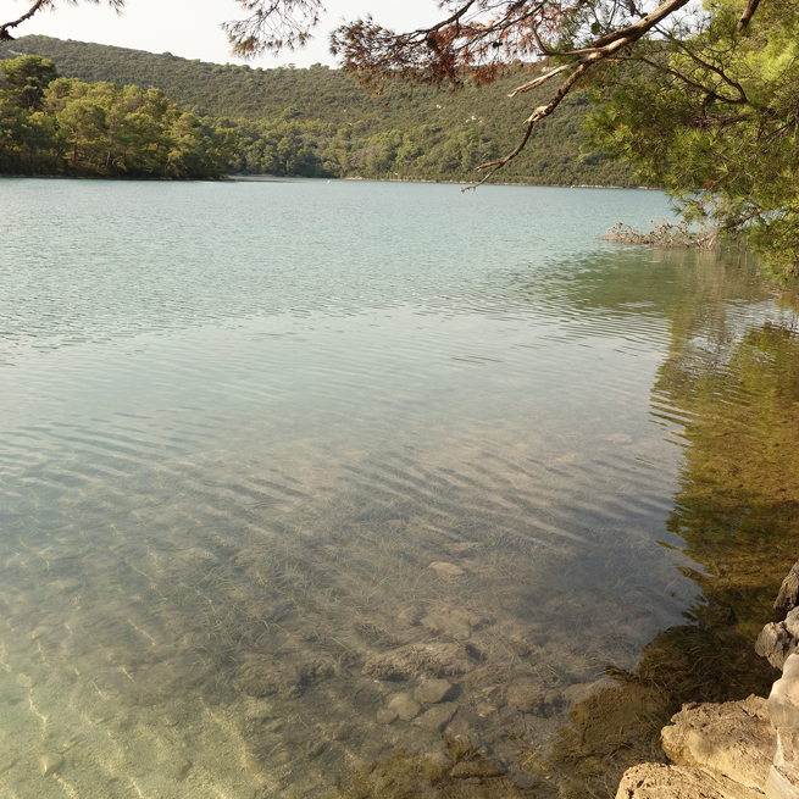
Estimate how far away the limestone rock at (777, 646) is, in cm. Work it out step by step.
Endpoints: (784, 623), (767, 659)
Actual size: about 25.2 cm
Apparent size = sqrt((784 - 767)^2 + (659 - 623)^2) = 40 px
Focal length: about 780 px
Distance from the camera = focal length * actual size / apparent size = 780 * 25.2 / 40 = 491.4 cm
